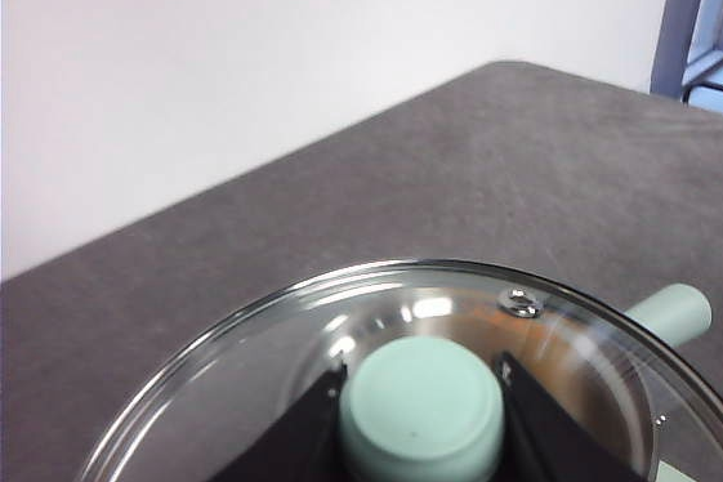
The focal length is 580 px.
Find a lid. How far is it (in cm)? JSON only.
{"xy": [611, 374], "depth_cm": 16.1}
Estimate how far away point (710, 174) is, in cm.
66.3
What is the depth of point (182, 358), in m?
0.16
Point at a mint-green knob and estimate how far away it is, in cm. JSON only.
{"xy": [422, 410], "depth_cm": 9.9}
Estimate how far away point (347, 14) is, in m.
0.72
